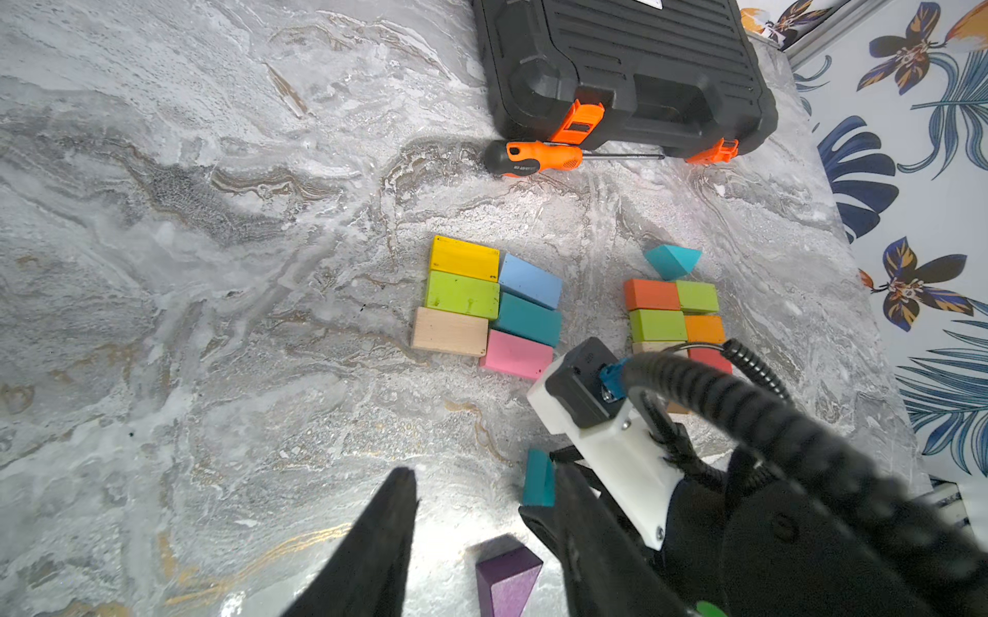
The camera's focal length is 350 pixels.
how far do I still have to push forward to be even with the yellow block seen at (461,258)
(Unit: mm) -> 209 mm
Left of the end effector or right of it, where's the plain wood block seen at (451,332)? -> left
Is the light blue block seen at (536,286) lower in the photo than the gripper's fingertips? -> no
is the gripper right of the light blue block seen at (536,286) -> no
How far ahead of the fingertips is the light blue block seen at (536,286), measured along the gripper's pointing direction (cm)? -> 21.8 cm
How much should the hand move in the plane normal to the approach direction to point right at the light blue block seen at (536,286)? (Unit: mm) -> right by 45 mm, down by 48 mm
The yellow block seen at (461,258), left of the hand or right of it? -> left
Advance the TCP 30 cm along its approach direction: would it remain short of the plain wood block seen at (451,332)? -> no
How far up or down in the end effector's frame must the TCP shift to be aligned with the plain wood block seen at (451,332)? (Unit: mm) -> down by 62 mm
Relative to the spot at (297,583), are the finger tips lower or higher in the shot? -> higher
